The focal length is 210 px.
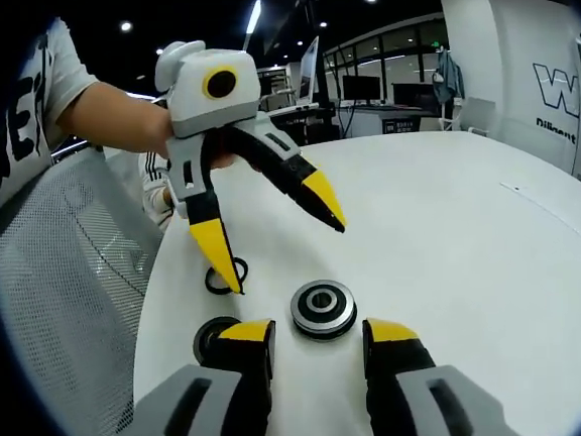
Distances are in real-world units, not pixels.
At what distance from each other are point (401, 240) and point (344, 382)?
0.474 feet

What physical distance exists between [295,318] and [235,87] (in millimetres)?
171

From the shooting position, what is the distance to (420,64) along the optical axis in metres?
2.274

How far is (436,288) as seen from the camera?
5.22 inches

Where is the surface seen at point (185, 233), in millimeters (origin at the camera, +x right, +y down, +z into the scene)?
(-150, 21, 277)

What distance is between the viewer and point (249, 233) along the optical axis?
9.75 inches

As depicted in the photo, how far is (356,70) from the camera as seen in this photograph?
3.431m

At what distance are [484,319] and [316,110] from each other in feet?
2.319

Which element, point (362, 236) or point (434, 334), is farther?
point (362, 236)

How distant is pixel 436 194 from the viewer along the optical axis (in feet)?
0.836

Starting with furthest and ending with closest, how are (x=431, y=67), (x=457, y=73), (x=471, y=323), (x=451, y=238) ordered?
(x=431, y=67)
(x=457, y=73)
(x=451, y=238)
(x=471, y=323)

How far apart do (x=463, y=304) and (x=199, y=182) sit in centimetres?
21.5

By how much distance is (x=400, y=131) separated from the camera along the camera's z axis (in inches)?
72.74

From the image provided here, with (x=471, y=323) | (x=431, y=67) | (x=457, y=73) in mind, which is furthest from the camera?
(x=431, y=67)

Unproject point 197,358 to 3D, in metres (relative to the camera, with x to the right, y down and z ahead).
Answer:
(-0.060, 0.085, 0.102)

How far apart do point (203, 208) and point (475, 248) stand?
0.245 m

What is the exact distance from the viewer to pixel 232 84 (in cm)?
13.6

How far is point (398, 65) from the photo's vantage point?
2.679 m

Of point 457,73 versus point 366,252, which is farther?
point 457,73

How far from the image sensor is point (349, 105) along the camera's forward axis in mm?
2412

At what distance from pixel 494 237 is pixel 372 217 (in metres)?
0.153

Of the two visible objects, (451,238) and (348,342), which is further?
(451,238)

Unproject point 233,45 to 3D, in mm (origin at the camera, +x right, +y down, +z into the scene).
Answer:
(-1244, -3401, 3123)
